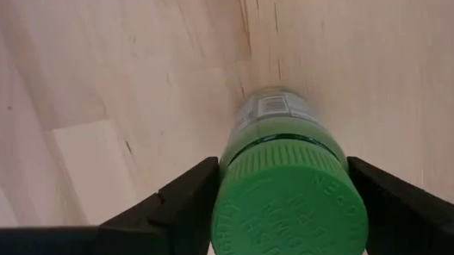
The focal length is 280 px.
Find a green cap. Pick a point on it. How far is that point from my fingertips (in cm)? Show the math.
Where the fingertips would meet: pixel (287, 167), depth ~ 10.9 cm
Green cap: pixel (287, 214), depth ~ 8.3 cm
Ahead = object depth - fingertip depth = 8.3 - 10.9 = -2.6 cm
Right of the fingertips ~ -0.3 cm
Down from the fingertips ~ 1.0 cm
Distance = sqrt(ahead**2 + right**2 + down**2) = sqrt((-2.6)**2 + (-0.3)**2 + 1.0**2) = 2.8 cm
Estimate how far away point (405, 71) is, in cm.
15.6
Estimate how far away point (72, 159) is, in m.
0.184
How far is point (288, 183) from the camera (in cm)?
8.1
